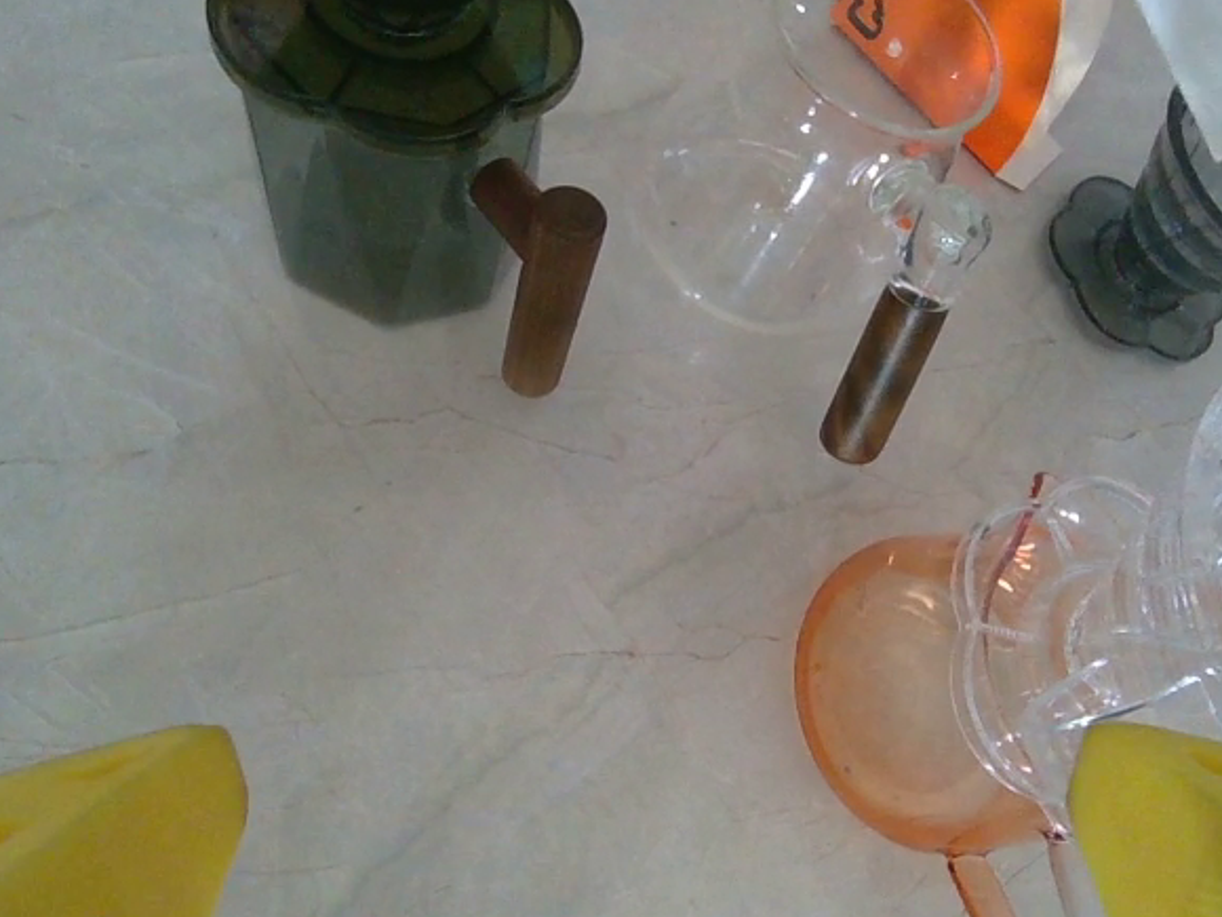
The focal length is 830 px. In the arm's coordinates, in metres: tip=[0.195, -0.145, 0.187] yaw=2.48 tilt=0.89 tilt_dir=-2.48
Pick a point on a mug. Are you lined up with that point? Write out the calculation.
Mug: pixel (378, 203)
Going straight down, the gripper lands at: (483, 793)
Error right in the picture ≈ -0.047 m
Error up in the picture ≈ 0.150 m
Picture right, in the arm's axes = (cos(yaw), sin(yaw)) = (cos(2.48), sin(2.48)) = (-0.789, 0.614)
Picture up, in the arm's axes = (-sin(yaw), cos(yaw)) = (-0.614, -0.789)
Move = error right * picture right + error up * picture up = -0.047 * (-0.789, 0.614) + 0.150 * (-0.614, -0.789) = (-0.055, -0.147) m
Target = tip + move = (0.195, -0.145) + (-0.055, -0.147) = (0.140, -0.292) m
Distance to move = sqrt((-0.055)^2 + (-0.147)^2) = 0.157 m
Lined up (within 0.02 m)? 0.157 >= 0.02, so no
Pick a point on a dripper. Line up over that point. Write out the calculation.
Dripper: pixel (441, 34)
Going straight down, the gripper lands at: (483, 793)
Error right in the picture ≈ -0.035 m
Error up in the picture ≈ 0.177 m
Picture right, in the arm's axes = (cos(yaw), sin(yaw)) = (cos(2.48), sin(2.48)) = (-0.789, 0.614)
Picture up, in the arm's axes = (-sin(yaw), cos(yaw)) = (-0.614, -0.789)
Move = error right * picture right + error up * picture up = -0.035 * (-0.789, 0.614) + 0.177 * (-0.614, -0.789) = (-0.081, -0.161) m
Target = tip + move = (0.195, -0.145) + (-0.081, -0.161) = (0.114, -0.306) m
Distance to move = sqrt((-0.081)^2 + (-0.161)^2) = 0.180 m
Lined up before moving (within 0.02 m)? 0.180 >= 0.02, so no
